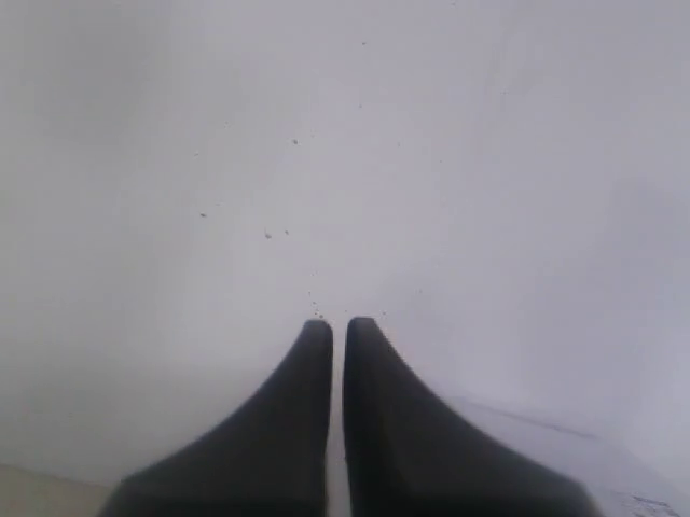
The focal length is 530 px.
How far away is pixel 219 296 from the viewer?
0.72m

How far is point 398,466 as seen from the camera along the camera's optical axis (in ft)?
0.20

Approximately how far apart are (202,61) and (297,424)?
26.66 inches

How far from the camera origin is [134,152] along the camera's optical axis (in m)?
0.69

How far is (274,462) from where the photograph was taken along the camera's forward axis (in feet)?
0.20

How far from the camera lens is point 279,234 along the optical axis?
71.7cm

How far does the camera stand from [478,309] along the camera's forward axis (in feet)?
2.50

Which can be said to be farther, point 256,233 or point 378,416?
point 256,233

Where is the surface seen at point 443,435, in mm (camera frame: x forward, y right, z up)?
(70, 13, -27)

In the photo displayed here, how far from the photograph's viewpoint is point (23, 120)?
67.8 centimetres

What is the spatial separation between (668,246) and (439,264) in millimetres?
333

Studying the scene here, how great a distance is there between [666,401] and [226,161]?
2.415 ft

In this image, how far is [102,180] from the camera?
69.4 cm

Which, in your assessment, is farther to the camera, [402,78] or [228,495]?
[402,78]

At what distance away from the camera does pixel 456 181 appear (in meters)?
0.72

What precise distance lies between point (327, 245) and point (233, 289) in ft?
0.46

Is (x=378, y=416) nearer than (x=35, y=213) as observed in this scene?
Yes

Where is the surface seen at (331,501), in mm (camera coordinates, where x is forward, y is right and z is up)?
(636, -14, -317)

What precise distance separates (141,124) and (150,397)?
36.7cm

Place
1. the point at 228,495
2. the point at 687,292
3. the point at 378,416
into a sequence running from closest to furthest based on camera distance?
the point at 228,495, the point at 378,416, the point at 687,292

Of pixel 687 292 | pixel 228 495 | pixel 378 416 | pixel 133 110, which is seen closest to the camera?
pixel 228 495

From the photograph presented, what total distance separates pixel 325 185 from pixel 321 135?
67 millimetres

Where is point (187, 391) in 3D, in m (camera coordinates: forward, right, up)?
(0.733, -0.214, -0.216)
